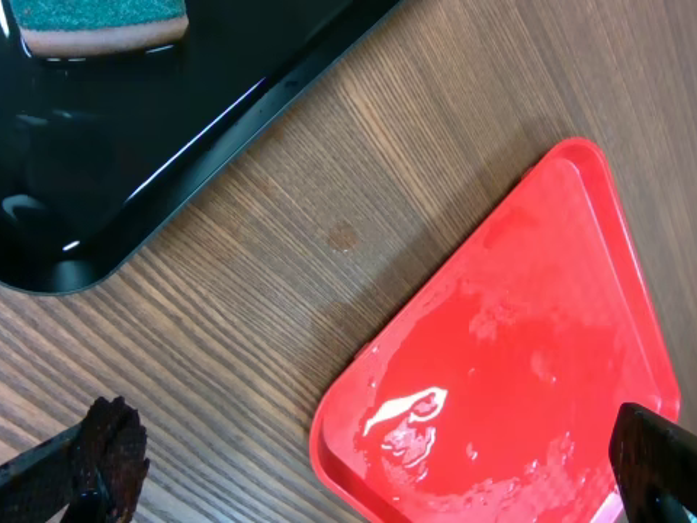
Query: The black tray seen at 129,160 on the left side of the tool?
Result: Yep
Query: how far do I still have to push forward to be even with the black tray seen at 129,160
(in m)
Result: For the fingertips to be even with the black tray seen at 129,160, the arm must advance 0.128 meters.
